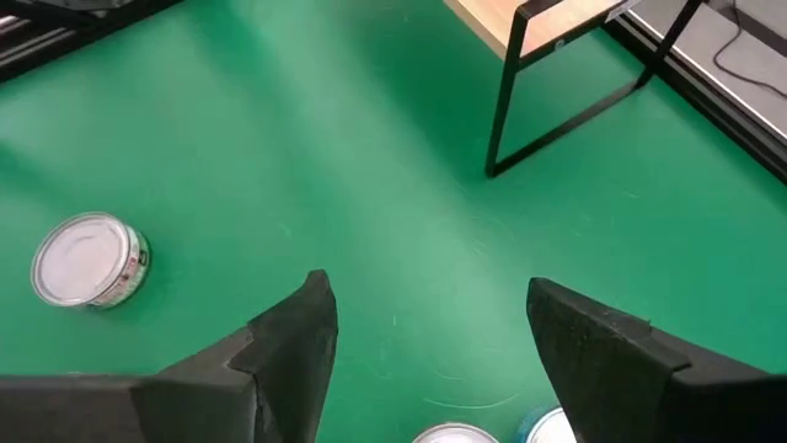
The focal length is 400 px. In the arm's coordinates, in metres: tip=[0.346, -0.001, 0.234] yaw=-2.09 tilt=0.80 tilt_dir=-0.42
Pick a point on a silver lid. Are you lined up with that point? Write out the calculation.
Silver lid: at (80, 259)
Going straight down, the gripper lands at: (444, 369)
Error right in the picture ≈ -0.314 m
Error up in the picture ≈ 0.090 m
Picture right, in the arm's axes = (cos(yaw), sin(yaw)) = (cos(-2.09), sin(-2.09)) = (-0.496, -0.868)
Picture up, in the arm's axes = (-sin(yaw), cos(yaw)) = (0.868, -0.496)
Move = error right × picture right + error up × picture up = -0.314 × (-0.496, -0.868) + 0.090 × (0.868, -0.496) = (0.234, 0.228) m
Target = tip + move = (0.346, -0.001) + (0.234, 0.228) = (0.580, 0.227) m
Length of the move = √(0.234² + 0.228²) = 0.327 m
Lined up (within 0.02 m)? 0.327 ≥ 0.02, so no
